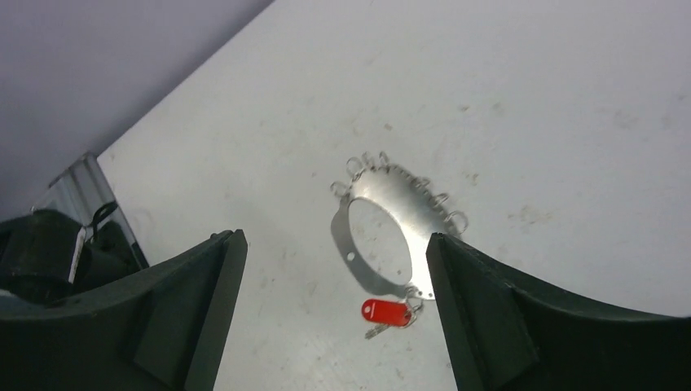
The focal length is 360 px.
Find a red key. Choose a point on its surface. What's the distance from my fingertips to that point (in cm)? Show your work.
Where the fingertips would meet: at (335, 238), depth: about 14.9 cm
Red key: at (389, 313), depth: about 34.2 cm
Forward = object depth - fingertip depth = 34.2 - 14.9 = 19.3 cm
Right of the fingertips: about 4.8 cm
Down from the fingertips: about 9.6 cm
Distance = sqrt(forward^2 + right^2 + down^2) = sqrt(19.3^2 + 4.8^2 + 9.6^2) = 22.1 cm
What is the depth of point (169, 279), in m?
0.09
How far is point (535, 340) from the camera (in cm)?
7.0
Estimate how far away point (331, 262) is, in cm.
38.8
